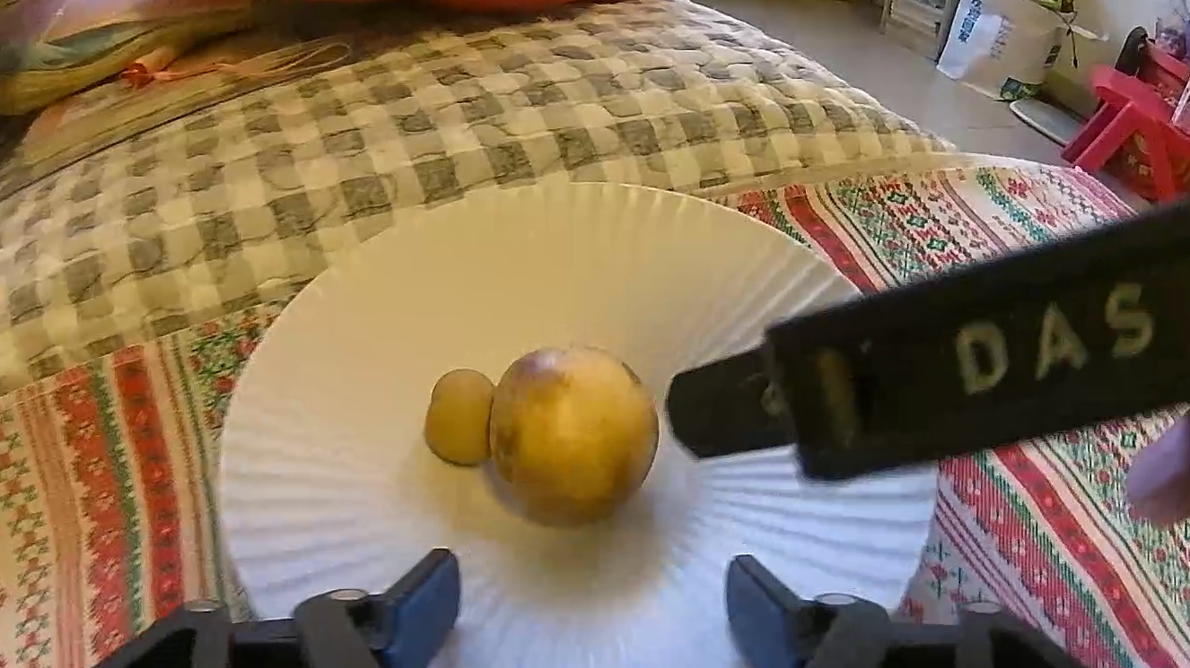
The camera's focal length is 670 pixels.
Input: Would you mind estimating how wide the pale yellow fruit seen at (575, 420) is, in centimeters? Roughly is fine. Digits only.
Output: 5
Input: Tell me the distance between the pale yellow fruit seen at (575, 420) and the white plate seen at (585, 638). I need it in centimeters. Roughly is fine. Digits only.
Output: 6
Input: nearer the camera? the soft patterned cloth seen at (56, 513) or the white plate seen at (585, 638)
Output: white plate
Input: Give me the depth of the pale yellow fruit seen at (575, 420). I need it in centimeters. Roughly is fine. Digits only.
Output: 18
